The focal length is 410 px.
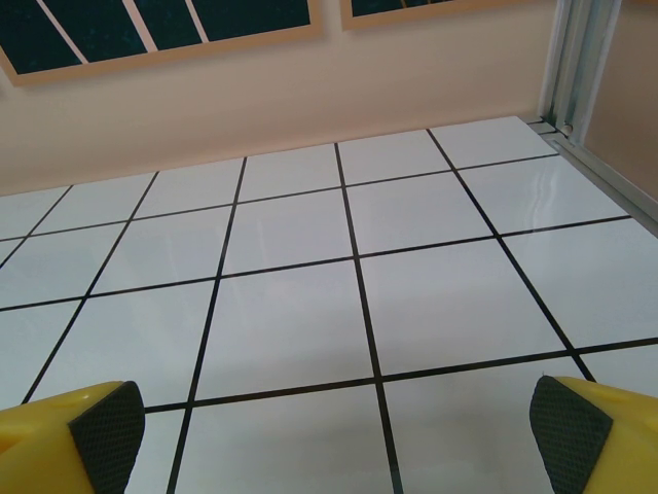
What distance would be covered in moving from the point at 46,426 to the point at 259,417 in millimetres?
144

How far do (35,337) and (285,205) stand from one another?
8.11 inches

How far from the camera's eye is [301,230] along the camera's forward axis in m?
0.32

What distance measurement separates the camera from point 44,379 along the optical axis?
24.1 cm

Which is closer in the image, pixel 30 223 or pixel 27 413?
pixel 27 413

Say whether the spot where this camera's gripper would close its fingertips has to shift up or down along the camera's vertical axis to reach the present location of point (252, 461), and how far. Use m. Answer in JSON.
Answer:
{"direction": "down", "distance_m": 0.062}

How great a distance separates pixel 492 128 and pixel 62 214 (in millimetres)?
448

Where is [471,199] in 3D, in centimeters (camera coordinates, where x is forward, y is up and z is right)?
(32.7, 4.2, 11.5)

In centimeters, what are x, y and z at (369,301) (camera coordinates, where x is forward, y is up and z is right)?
(25.5, -3.1, 2.6)

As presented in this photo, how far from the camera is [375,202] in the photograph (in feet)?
1.12

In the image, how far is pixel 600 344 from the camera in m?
0.21

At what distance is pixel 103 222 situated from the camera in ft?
1.24

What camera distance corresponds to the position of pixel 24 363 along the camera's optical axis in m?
0.25

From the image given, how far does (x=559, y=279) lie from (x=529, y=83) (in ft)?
0.96

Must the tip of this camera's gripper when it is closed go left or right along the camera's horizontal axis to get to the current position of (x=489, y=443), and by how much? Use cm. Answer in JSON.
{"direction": "right", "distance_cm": 6.9}

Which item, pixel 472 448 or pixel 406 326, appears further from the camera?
pixel 406 326

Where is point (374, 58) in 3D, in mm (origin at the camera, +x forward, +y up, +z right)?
(422, 202, 48)

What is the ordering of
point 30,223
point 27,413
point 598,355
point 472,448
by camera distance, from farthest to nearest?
1. point 30,223
2. point 598,355
3. point 472,448
4. point 27,413

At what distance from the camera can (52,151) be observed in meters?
0.46

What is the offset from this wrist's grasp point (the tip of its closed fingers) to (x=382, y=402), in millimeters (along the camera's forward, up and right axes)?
(107, -40, 25)

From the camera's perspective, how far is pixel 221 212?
1.189 feet

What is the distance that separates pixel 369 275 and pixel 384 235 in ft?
0.15

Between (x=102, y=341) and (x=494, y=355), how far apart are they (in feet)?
0.78

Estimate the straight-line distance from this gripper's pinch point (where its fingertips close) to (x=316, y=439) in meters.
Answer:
0.11

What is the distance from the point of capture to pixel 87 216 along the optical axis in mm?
391

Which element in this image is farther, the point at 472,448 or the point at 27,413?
the point at 472,448

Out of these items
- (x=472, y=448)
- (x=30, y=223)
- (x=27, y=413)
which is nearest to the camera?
(x=27, y=413)
